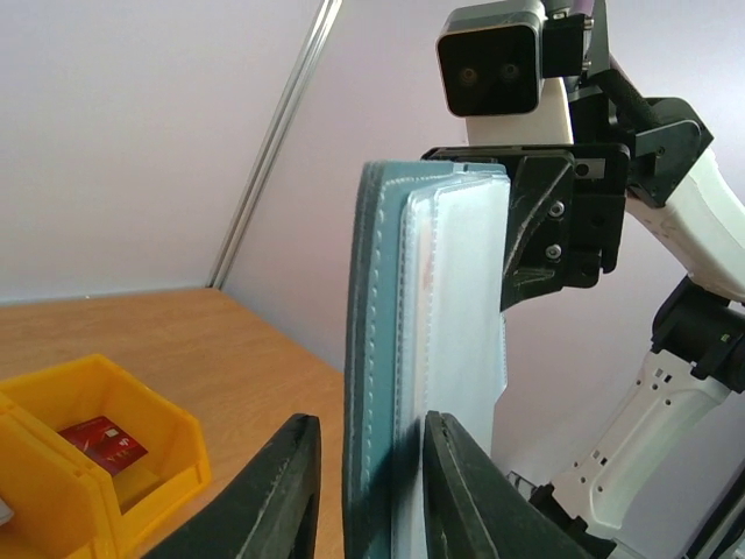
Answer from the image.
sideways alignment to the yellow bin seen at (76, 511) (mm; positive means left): +225
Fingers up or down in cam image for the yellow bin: down
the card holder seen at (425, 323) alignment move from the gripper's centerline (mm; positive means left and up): -11, +22
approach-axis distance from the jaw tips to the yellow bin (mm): 155
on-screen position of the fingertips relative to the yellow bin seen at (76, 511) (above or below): above
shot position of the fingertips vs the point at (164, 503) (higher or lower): higher
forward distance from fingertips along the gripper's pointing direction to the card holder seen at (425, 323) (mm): 10
